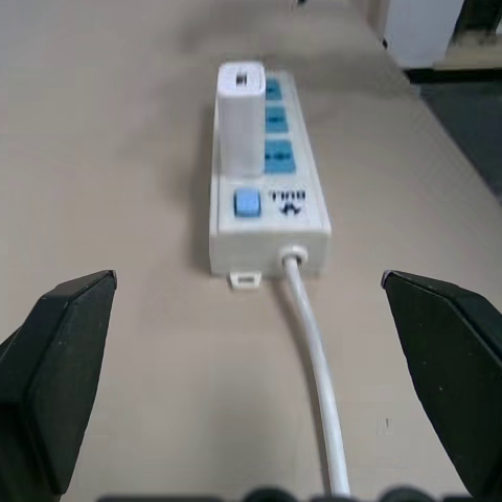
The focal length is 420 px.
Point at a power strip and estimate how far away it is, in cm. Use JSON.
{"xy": [268, 217], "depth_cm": 17.4}
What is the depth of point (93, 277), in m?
0.095
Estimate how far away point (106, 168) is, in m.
0.264
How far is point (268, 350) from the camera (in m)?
0.169
